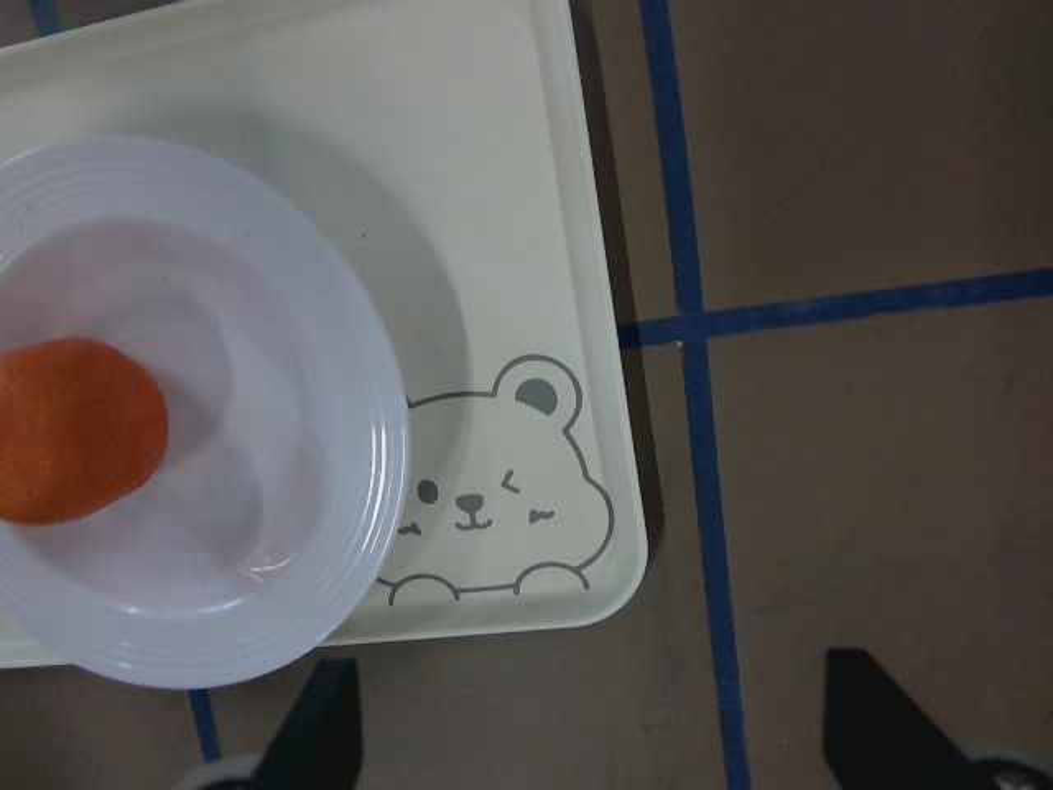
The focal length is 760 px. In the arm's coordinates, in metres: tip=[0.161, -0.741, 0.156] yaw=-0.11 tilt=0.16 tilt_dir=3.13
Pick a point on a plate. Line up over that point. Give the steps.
Plate: at (278, 492)
Going straight down, the gripper lands at: (621, 499)
Offset right in the image ~ -0.147 m
Offset up in the image ~ 0.000 m
Image right, in the arm's axes = (cos(yaw), sin(yaw)) = (cos(-0.11), sin(-0.11)) = (0.994, -0.110)
Image up, in the arm's axes = (-sin(yaw), cos(yaw)) = (0.110, 0.994)
Move = offset right * image right + offset up * image up = -0.147 * (0.994, -0.110) + 0.000 * (0.110, 0.994) = (-0.146, 0.016) m
Goal = tip + move = (0.161, -0.741) + (-0.146, 0.016) = (0.015, -0.725) m
Distance to move = sqrt((-0.146)**2 + 0.016**2) = 0.147 m
Lined up before moving (within 0.02 m)? 0.147 >= 0.02, so no
